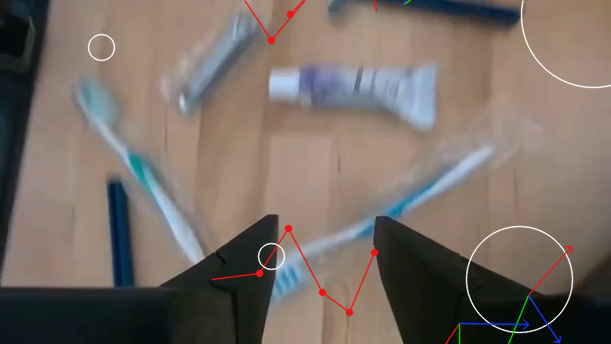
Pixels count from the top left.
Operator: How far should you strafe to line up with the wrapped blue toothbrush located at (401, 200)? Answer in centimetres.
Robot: 4.7 centimetres to the right
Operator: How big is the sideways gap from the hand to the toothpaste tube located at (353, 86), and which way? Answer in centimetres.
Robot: 1.9 centimetres to the right
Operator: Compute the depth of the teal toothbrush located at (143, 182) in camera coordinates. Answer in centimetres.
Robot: 20.7 centimetres
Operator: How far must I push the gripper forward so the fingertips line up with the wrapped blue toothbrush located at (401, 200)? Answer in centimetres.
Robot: 6.8 centimetres
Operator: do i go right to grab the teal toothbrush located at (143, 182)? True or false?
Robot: False
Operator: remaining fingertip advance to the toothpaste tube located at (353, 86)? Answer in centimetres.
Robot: 8.9 centimetres
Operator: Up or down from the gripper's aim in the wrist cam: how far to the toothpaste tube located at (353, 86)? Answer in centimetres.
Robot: 4.0 centimetres up
